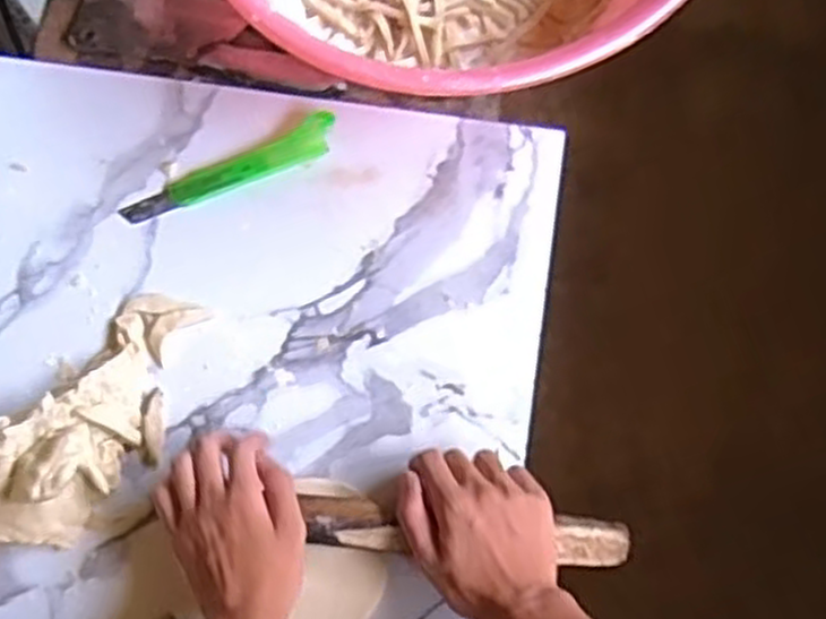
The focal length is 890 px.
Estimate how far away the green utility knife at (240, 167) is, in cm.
72.1
